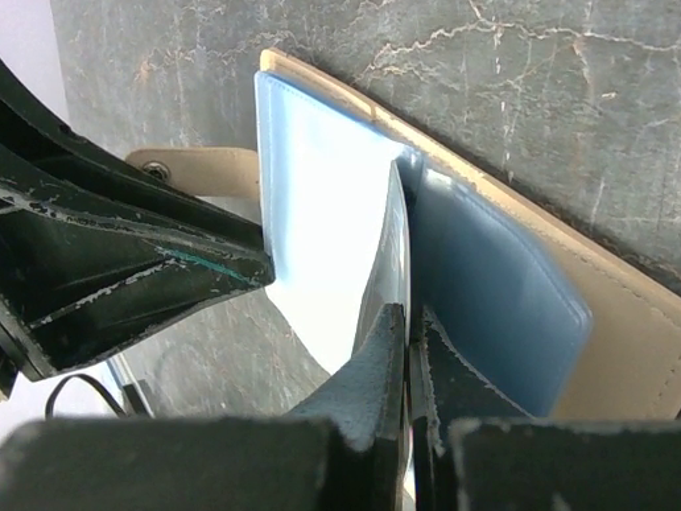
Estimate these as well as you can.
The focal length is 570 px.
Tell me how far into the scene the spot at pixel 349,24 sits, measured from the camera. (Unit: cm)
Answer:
16.2 cm
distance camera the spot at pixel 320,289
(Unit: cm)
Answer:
20.0 cm
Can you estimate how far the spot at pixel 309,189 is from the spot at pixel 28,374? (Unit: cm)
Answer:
11.3 cm
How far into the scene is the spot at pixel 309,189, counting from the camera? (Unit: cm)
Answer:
18.7 cm
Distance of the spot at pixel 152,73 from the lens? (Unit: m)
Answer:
0.326 m
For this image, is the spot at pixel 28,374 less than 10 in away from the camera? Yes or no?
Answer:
yes
